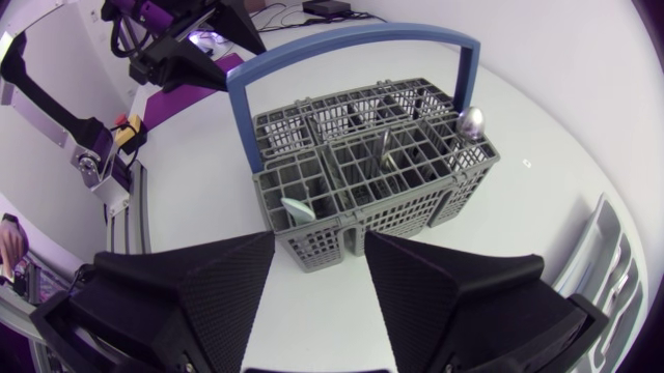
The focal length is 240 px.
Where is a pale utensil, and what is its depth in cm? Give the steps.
Pixel: (296, 210)
Opposite edges: (289, 198), (309, 222)
Apparent size = sqrt((309 - 289)**2 + (222 - 198)**2) = 31 px
Physical size ~ 2.2 cm
Distance from the camera = focal length * physical size / apparent size = 240 * 2.2 / 31 = 17.0 cm
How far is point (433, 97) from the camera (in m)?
0.242
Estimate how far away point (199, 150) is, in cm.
40.7
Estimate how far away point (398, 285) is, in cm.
7.9
